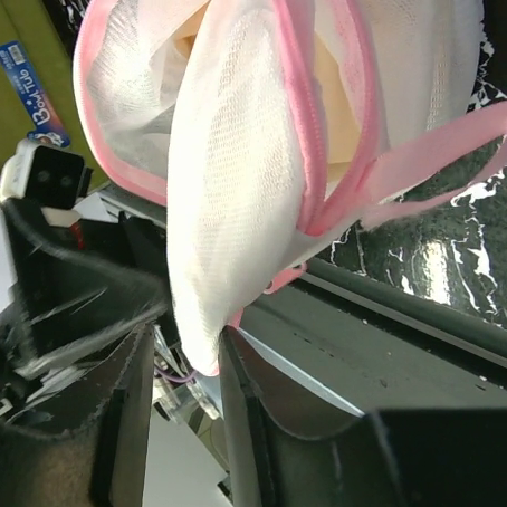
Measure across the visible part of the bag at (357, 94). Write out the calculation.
Actual span ≈ 14.7 cm
Endpoints: (138, 194), (481, 38)
Span in pixels = √((481 - 138)² + (194 - 38)²) = 377 px
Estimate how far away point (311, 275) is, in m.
0.358
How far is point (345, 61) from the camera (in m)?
0.124
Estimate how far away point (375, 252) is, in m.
0.277
